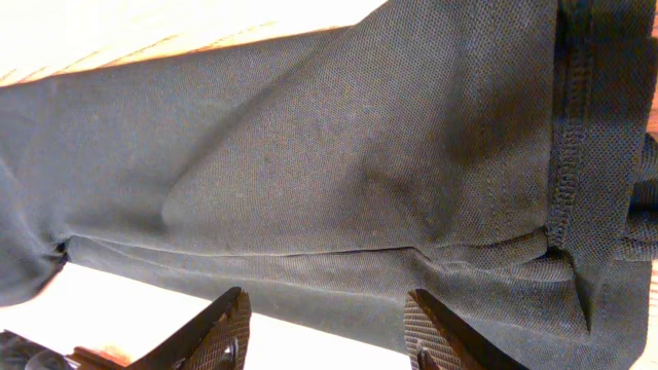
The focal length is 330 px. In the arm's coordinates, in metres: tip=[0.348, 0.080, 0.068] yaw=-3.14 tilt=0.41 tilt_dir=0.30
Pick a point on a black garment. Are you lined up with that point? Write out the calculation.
Black garment: at (348, 165)
Spot straight below the gripper: (382, 194)
Offset right in the image ~ -0.017 m
Offset up in the image ~ 0.009 m
Image right, in the arm's axes = (cos(yaw), sin(yaw)) = (cos(-3.14), sin(-3.14)) = (-1.000, -0.002)
Image up, in the arm's axes = (-sin(yaw), cos(yaw)) = (0.002, -1.000)
Move = offset right * image right + offset up * image up = -0.017 * (-1.000, -0.002) + 0.009 * (0.002, -1.000) = (0.017, -0.009) m
Target = tip + move = (0.348, 0.080) + (0.017, -0.009) = (0.365, 0.071) m
Length of the move = sqrt(0.017**2 + (-0.009)**2) = 0.019 m
Lined up (within 0.02 m)? 0.019 < 0.02, so yes
